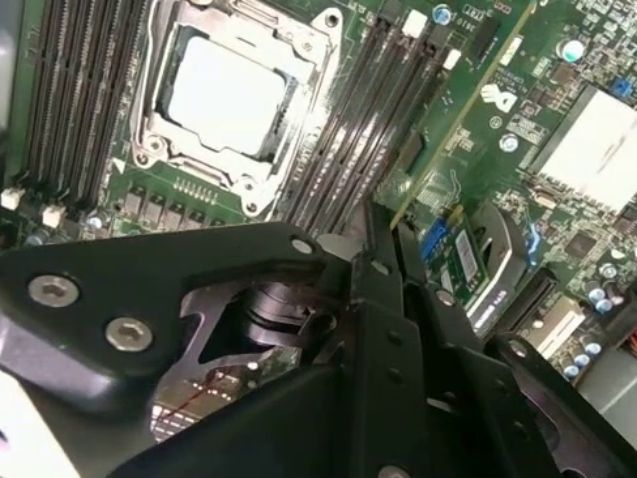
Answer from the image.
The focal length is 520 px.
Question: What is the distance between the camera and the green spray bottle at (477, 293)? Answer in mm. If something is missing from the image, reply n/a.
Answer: n/a

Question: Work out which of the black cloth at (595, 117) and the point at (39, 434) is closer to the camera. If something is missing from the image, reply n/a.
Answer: n/a

Question: Locate any slot rails and estimate the distance from the camera (mm). If something is missing from the image, reply n/a.
Answer: (366, 109), 228 mm

Question: Locate a socket and estimate the distance from the camera (mm). If something is missing from the image, reply n/a.
Answer: (230, 89), 225 mm

